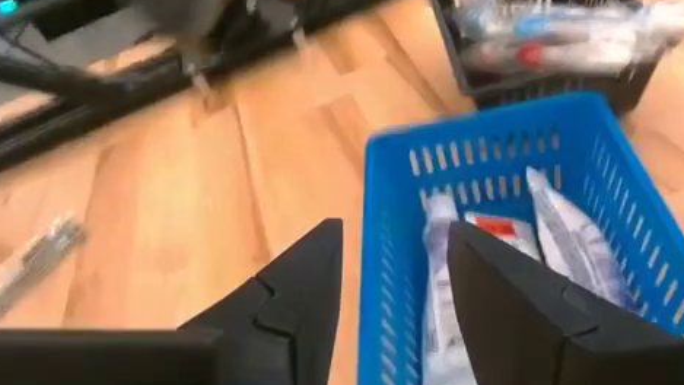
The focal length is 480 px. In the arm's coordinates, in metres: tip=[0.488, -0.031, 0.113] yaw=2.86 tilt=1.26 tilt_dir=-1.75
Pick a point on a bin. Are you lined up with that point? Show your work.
Bin: at (480, 131)
Where the gripper would land, going straight down: below the image
Error right in the image: about 0.031 m
Error up in the image: about 0.116 m
Image right, in the arm's axes = (cos(yaw), sin(yaw)) = (cos(2.86), sin(2.86)) = (-0.961, 0.278)
Image up, in the arm's axes = (-sin(yaw), cos(yaw)) = (-0.278, -0.961)
Move = error right * image right + error up * image up = 0.031 * (-0.961, 0.278) + 0.116 * (-0.278, -0.961) = (-0.062, -0.103) m
Goal = tip + move = (0.488, -0.031) + (-0.062, -0.103) = (0.426, -0.134) m
Distance to move = sqrt((-0.062)^2 + (-0.103)^2) = 0.120 m
Lined up (within 0.02 m)? 0.120 >= 0.02, so no
